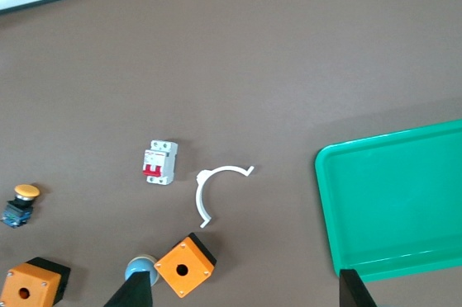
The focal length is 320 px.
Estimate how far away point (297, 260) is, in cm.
62.2
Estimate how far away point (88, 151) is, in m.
0.624
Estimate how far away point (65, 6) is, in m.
0.607
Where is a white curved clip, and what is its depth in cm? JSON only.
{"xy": [207, 174], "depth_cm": 60.4}
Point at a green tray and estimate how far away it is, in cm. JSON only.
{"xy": [416, 203], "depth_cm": 60.5}
